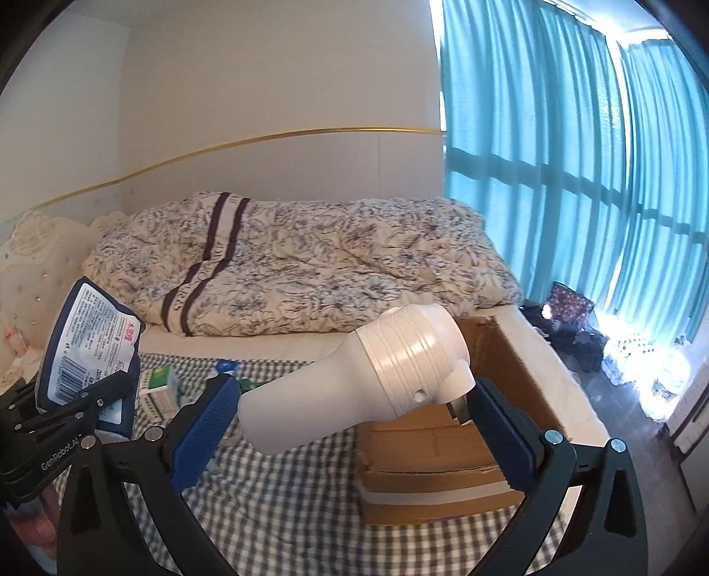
The camera is separated from the point at (259, 120) by 113.7 centimetres.
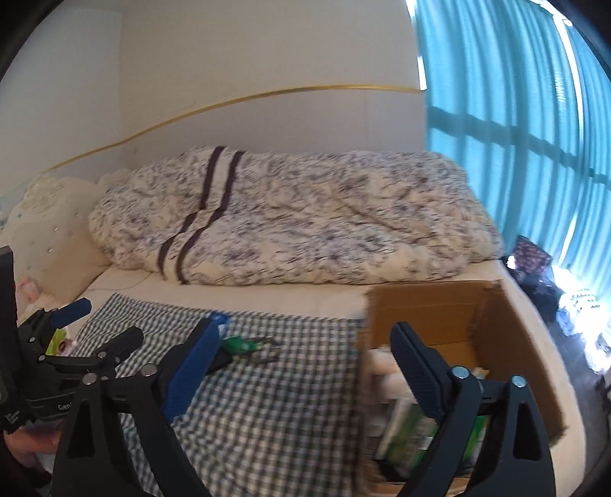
The camera is separated from the point at (296, 84) by 100.1 centimetres.
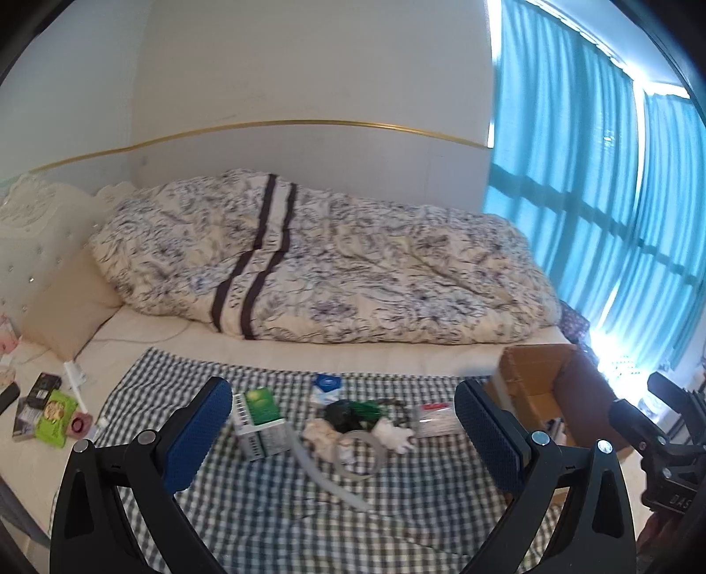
The camera is separated from the point at (570, 287) by 158.2 centimetres.
